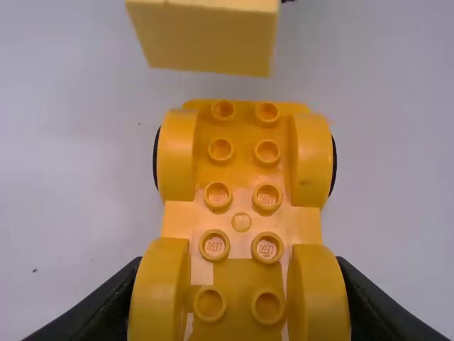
[request] gap between jaw tips and the block near (x=206, y=39)? A rough figure will do. Tell me briefly.
[reply] The block near (x=206, y=39) lies roughly 0.07 m from the fingertips.
